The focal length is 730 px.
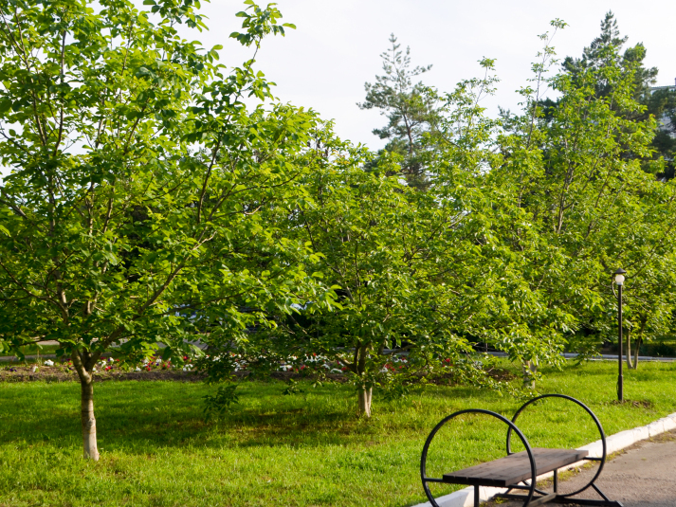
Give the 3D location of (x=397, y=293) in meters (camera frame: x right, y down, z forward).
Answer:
(0.77, 0.51, 9.40)

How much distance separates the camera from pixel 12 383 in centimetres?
1653

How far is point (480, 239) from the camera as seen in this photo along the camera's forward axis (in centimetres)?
1229

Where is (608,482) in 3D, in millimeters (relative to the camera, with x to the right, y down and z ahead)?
(2771, 2352, 7375)

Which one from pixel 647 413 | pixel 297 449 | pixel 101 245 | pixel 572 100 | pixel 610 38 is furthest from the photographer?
pixel 610 38

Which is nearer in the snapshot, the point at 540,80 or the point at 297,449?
the point at 297,449

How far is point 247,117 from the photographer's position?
7.59 meters

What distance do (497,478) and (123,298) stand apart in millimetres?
4271

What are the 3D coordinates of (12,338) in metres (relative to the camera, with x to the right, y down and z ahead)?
(-3.36, 0.88, 7.62)

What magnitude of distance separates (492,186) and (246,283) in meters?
6.08

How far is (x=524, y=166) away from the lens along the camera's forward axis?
1525cm

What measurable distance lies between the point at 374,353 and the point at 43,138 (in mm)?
5210

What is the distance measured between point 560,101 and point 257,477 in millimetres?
12692

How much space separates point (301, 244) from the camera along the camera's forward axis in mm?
8854

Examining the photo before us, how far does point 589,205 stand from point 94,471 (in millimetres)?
11825

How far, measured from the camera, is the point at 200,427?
10.7 metres

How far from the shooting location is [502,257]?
10.9 m

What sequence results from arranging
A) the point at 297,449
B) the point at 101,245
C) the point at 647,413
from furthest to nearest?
the point at 647,413 → the point at 297,449 → the point at 101,245

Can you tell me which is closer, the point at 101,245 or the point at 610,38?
the point at 101,245

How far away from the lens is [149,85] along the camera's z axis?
7.35m

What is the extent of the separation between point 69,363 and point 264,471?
13467 millimetres

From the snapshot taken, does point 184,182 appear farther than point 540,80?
No

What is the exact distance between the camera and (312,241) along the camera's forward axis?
34.2 ft
